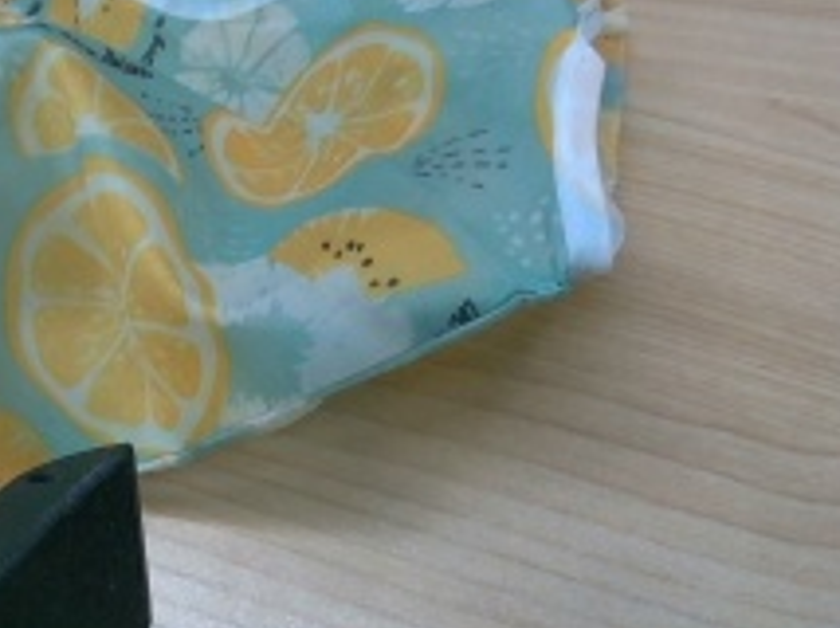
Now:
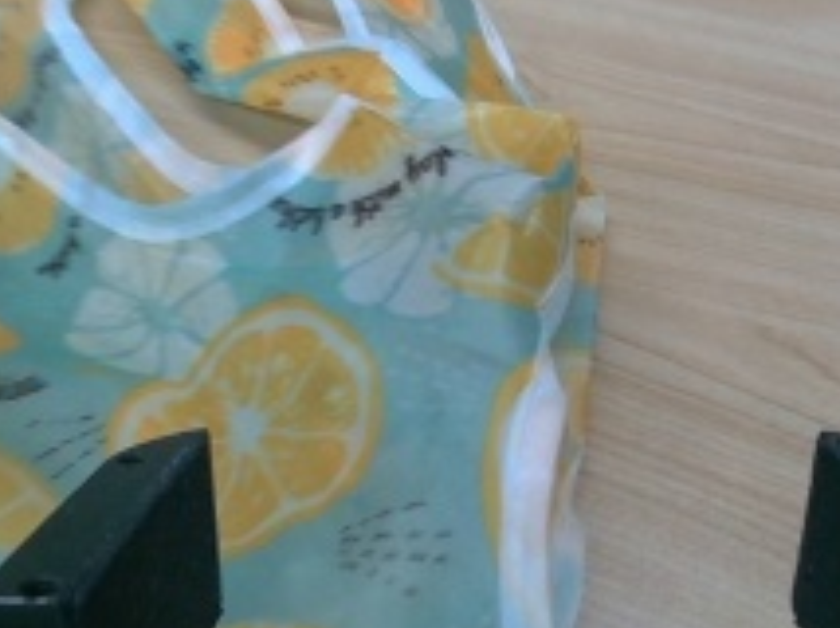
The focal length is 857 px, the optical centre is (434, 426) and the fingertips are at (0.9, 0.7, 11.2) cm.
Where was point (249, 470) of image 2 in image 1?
[329, 143]
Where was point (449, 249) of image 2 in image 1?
out of view
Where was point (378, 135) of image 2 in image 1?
out of view
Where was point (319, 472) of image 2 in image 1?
[391, 133]
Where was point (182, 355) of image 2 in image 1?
[261, 104]
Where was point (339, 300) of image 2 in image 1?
[403, 15]
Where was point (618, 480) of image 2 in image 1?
[650, 211]
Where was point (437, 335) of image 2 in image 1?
[491, 16]
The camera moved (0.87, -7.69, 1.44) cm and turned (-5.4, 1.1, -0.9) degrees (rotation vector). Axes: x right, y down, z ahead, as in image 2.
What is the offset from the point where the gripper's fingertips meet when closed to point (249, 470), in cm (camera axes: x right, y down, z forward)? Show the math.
Same point in image 1: (329, 143)
Lens distortion: small
Corrected for the turn = (329, 143) rotated by (5.4, -1.1, 0.9) degrees = (313, 48)
Parallax in y = 48 - 470 = -422 px
Pixels from centre = 48 - 426 = -378 px
Depth = (focal length × move down - pixels from centre × move ahead) / parallax = (857 × (-7.69) - (-378) × 1.44) / (-422) = (-6590.33 - (-544.32)) / (-422) = -6046.01 / (-422) = 14.3 cm
Right of the camera = (x - centre x) × depth / focal length = (249 - 434) × 14.3 / 857 = -3.1 cm
Down from the camera = (y - centre y) × depth / focal length = (470 - 426) × 14.3 / 857 = 0.7 cm
From the fingertips = (right, down, depth) - fingertips = (-3.1, 0.7, 14.3) - (0.9, 0.7, 11.2) = (-4.0, 0.0, 3.1) cm
Between the fingers? no
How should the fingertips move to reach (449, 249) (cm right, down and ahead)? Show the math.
Same point in image 1: out of view, so can't triangulate
Depth ≈ 15.2 cm
Right of the camera = (x - centre x) × depth / focal length = (449 - 434) × 15.2 / 857 = 0.3 cm
Down from the camera = (y - centre y) × depth / focal length = (249 - 426) × 15.2 / 857 = -3.1 cm
From the fingertips = (right, down, depth) - fingertips = (0.3, -3.1, 15.2) - (0.9, 0.7, 11.2) = (-0.6, -3.8, 4.0) cm
Between the fingers? no
